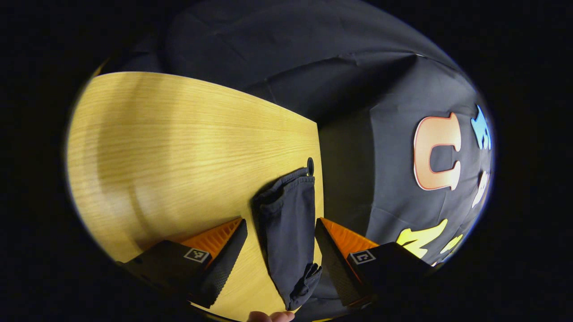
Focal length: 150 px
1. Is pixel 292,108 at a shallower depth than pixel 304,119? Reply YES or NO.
NO
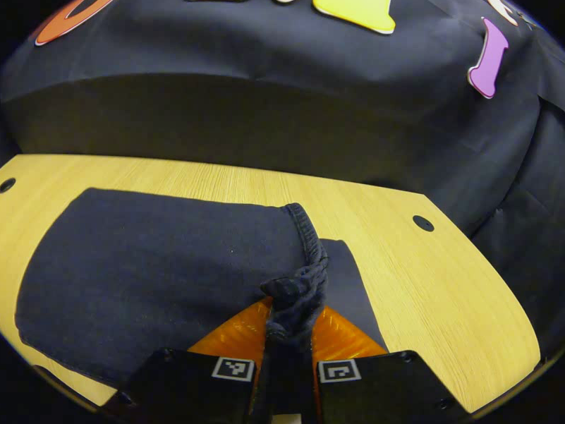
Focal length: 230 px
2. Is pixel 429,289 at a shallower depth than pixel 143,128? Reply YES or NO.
YES
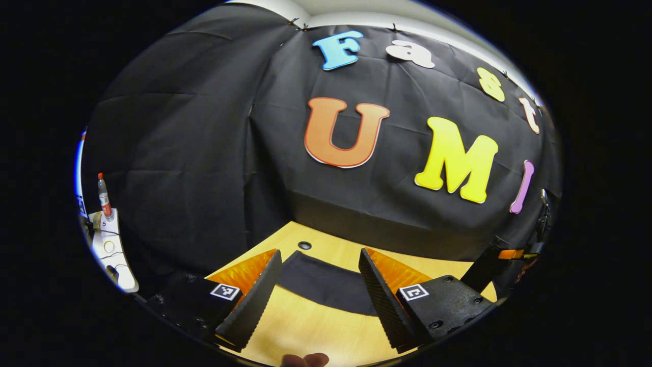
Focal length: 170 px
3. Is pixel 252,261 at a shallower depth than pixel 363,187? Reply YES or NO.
YES
